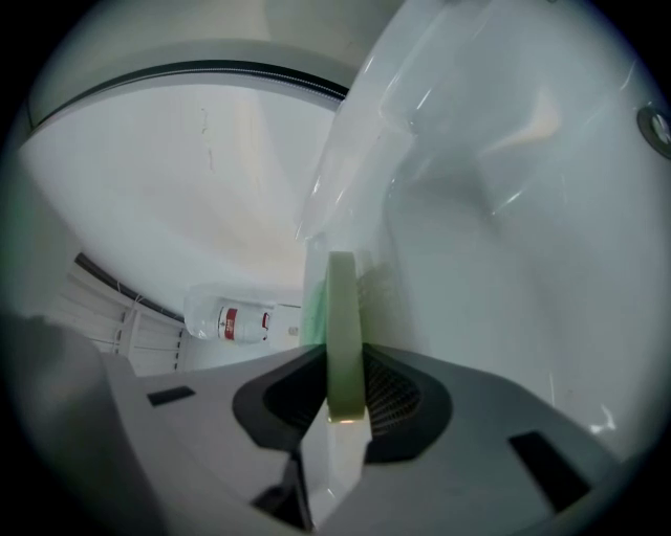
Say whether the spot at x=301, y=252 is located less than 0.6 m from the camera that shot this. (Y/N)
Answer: Y
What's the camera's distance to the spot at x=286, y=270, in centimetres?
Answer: 56.9 cm
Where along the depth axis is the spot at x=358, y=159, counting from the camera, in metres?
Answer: 0.198 m
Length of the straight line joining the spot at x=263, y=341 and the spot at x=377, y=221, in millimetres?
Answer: 1092 mm
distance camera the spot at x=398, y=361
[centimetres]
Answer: 7.8 cm
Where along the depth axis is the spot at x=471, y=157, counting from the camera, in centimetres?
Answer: 10.2 cm
